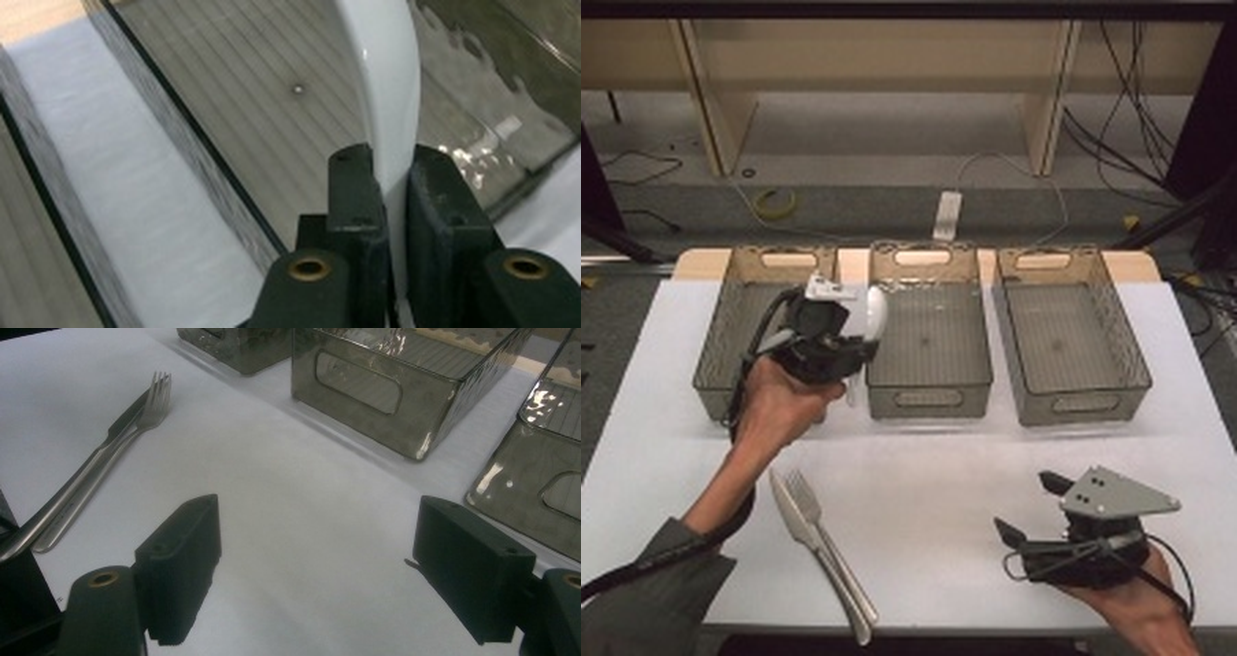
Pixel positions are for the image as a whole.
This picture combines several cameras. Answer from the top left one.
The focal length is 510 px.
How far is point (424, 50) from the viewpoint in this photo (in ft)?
0.980

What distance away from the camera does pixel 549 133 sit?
0.240 metres

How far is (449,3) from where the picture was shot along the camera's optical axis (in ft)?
0.846

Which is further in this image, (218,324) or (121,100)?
(121,100)

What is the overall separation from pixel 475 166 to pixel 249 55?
5.80 inches

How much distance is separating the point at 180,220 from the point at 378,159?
18.4 cm

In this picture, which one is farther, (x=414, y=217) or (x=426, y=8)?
(x=426, y=8)

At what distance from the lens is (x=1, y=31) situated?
1.065ft

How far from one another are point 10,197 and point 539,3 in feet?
0.929

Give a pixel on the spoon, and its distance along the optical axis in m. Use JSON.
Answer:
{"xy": [364, 20], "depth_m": 0.092}

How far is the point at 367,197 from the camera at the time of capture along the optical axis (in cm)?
8.6

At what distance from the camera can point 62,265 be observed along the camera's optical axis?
0.248 m

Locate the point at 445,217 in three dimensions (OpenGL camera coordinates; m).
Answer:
(0.024, -0.008, -0.076)

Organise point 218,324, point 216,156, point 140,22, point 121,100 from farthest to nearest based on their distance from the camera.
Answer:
point 140,22 > point 121,100 > point 218,324 > point 216,156

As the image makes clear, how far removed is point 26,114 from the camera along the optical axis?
245 millimetres

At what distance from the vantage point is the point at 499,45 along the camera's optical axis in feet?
0.791

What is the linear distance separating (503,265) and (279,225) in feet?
0.630

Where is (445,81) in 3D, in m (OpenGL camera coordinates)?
(0.092, 0.049, -0.294)
